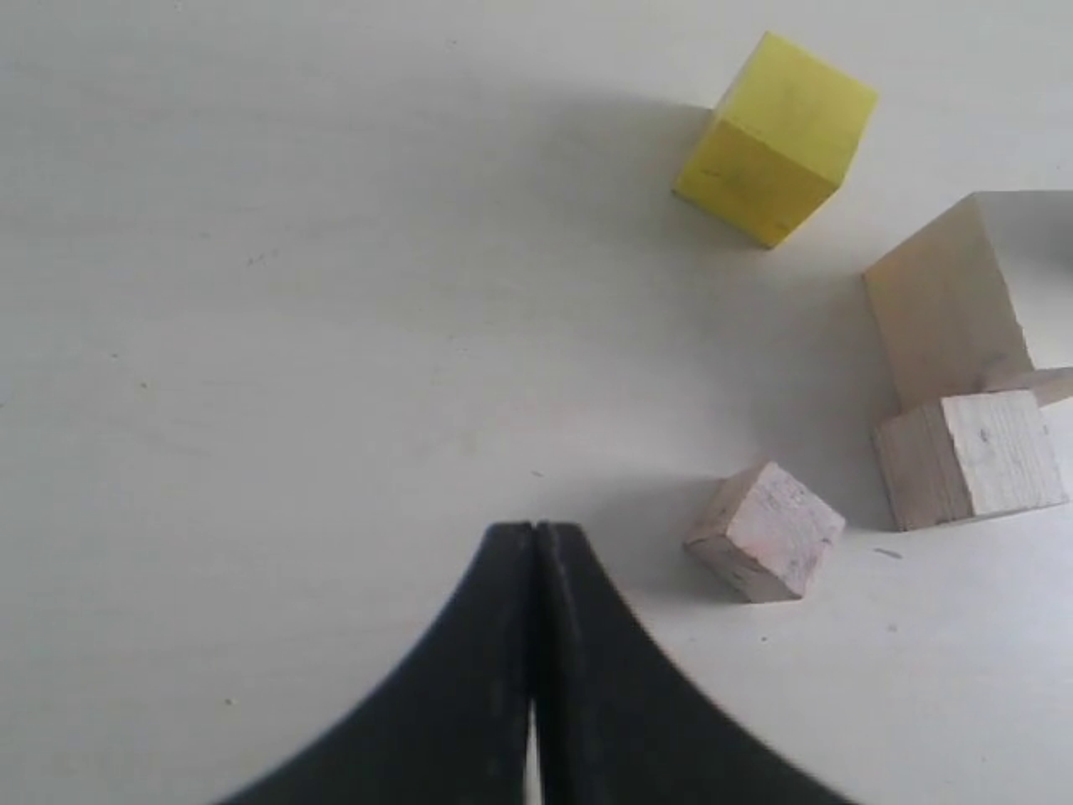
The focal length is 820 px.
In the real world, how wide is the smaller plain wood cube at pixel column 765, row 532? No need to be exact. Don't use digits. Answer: five centimetres
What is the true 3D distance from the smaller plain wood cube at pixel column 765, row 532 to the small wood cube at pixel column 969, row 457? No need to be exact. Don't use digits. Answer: ten centimetres
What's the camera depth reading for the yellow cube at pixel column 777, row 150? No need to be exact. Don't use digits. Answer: thirty-six centimetres
